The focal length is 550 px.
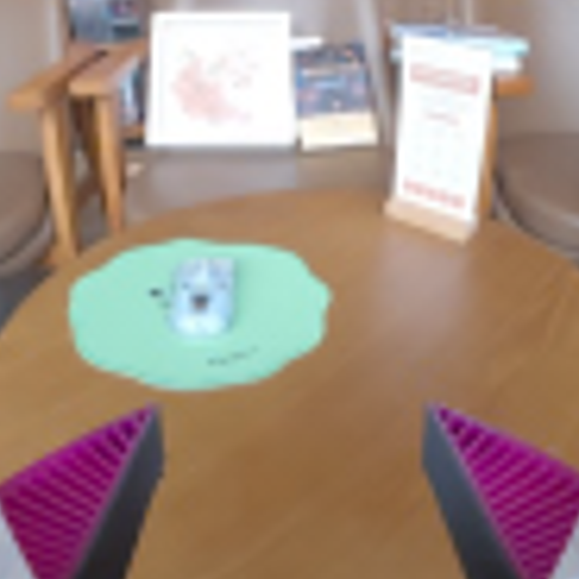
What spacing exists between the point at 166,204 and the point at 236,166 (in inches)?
6.96

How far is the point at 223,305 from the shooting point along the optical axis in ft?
1.680

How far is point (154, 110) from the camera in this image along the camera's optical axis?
1.046 metres

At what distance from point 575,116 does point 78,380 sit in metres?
1.215

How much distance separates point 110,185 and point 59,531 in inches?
38.46

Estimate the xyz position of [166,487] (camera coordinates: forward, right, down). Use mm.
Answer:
(366, -85, 142)

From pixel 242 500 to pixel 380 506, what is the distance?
93 millimetres

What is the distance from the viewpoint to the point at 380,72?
3.543ft

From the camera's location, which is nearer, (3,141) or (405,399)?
(405,399)

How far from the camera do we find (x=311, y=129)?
105.7 centimetres

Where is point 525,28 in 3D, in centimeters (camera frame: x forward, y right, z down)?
(108.9, 55.3, -58.8)

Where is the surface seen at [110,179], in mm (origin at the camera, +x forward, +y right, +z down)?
(988, -340, -200)

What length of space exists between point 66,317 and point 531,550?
0.498 metres

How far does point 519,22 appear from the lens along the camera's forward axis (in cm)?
108.4

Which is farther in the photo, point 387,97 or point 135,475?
point 387,97

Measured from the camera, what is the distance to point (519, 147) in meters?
1.073

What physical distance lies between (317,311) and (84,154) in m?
1.030

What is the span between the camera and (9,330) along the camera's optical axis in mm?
492

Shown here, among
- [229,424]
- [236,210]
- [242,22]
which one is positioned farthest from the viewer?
[242,22]

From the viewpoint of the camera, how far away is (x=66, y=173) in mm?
939

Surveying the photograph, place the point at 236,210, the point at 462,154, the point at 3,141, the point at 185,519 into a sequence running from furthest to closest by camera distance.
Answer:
1. the point at 3,141
2. the point at 236,210
3. the point at 462,154
4. the point at 185,519

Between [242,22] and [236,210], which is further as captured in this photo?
[242,22]

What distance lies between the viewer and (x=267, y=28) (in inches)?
40.85
